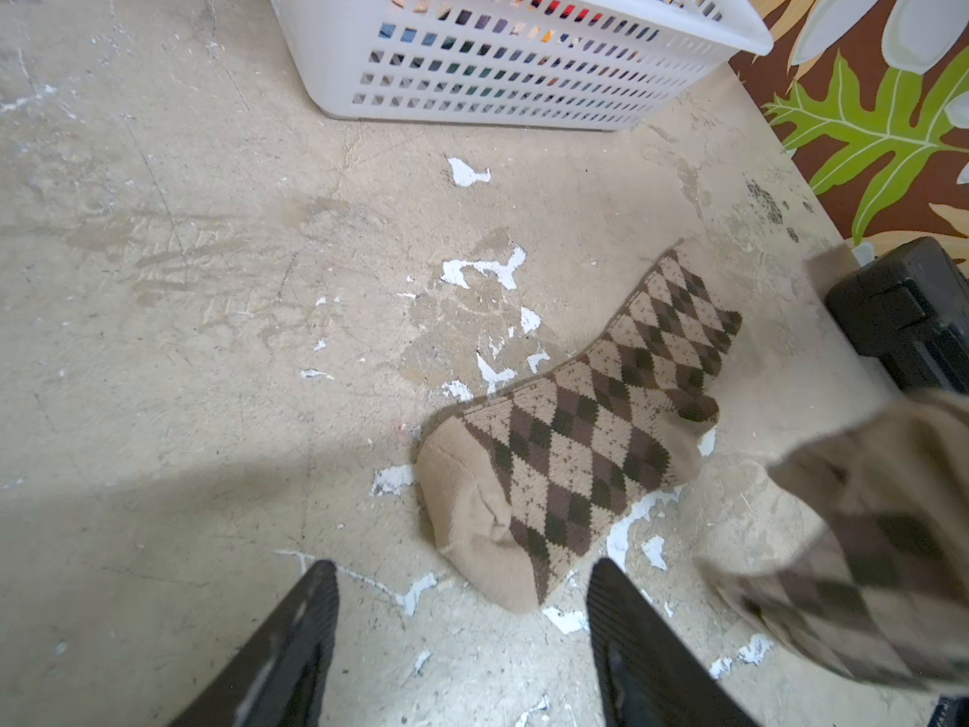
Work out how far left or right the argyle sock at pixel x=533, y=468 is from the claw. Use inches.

1.2 in to the right

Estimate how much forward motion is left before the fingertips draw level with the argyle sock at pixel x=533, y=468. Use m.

0.086 m

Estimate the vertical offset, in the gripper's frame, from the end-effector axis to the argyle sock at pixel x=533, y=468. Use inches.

1.8 in down

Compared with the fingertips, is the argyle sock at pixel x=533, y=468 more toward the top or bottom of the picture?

top

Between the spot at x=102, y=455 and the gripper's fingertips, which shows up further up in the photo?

the spot at x=102, y=455

